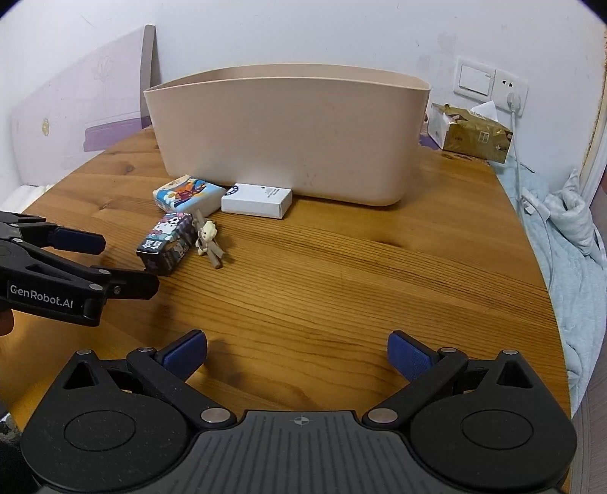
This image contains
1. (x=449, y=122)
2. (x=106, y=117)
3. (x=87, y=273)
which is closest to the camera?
(x=87, y=273)

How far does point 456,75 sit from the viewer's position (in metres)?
0.424

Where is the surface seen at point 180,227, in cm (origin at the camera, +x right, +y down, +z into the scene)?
(-9.5, -3.1, 20.5)

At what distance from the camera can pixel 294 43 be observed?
0.490m

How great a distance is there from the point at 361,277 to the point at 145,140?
20.09 inches

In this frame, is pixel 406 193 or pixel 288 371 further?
pixel 406 193

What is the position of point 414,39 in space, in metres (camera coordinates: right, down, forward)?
(0.231, -0.469, 0.407)

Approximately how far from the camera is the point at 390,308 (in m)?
0.175

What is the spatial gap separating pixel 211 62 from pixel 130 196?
0.525 m

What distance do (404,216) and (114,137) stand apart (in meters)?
0.888

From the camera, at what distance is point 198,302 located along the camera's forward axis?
17.9 centimetres

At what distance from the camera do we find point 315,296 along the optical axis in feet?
0.601

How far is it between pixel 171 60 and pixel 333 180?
0.730 m

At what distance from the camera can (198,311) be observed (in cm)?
17.4

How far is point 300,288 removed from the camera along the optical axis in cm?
18.8

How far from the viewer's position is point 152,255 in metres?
0.184

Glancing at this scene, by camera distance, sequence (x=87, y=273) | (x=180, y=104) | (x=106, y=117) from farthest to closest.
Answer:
(x=106, y=117) > (x=180, y=104) > (x=87, y=273)

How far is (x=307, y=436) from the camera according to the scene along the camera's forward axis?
5.1 cm

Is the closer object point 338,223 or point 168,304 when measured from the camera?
point 168,304

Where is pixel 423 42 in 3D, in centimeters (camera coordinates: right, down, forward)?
(25.0, -46.2, 40.4)

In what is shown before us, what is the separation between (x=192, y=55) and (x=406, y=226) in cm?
73.0

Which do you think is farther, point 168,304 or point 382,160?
point 382,160
